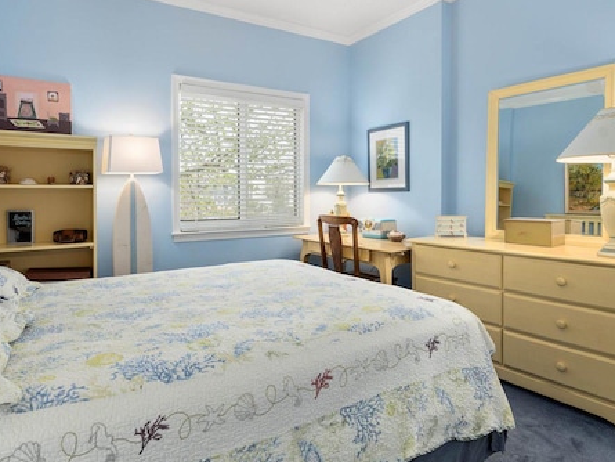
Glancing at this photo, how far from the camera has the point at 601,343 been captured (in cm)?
220

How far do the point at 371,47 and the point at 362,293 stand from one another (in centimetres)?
309

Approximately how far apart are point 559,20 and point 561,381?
2221 mm

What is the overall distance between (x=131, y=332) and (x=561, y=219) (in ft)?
8.60

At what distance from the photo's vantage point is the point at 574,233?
108 inches

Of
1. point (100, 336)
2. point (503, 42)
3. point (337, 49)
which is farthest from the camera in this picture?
point (337, 49)

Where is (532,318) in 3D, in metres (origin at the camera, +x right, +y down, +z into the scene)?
(1.26, 0.49, 2.47)

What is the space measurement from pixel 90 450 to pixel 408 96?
361 centimetres

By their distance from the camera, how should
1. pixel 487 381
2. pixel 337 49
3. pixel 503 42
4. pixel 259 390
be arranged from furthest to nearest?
pixel 337 49, pixel 503 42, pixel 487 381, pixel 259 390

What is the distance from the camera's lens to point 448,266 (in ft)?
9.45

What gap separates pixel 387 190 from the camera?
13.3 ft

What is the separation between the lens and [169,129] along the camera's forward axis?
11.2 feet

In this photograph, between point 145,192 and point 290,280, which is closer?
point 290,280

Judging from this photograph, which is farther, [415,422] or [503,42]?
[503,42]

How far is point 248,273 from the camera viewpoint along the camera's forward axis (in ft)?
7.79

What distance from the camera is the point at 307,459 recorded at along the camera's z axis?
1133mm

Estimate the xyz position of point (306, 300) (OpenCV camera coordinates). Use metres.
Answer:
(-0.01, 0.29, 1.78)

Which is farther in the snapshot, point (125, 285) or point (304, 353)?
point (125, 285)

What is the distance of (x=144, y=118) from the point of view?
10.8 ft

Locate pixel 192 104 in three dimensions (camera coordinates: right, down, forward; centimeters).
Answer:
(-97, -106, 354)

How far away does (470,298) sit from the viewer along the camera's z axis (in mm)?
2772

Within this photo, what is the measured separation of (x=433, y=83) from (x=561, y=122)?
1.10m

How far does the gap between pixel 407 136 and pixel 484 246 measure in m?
1.46
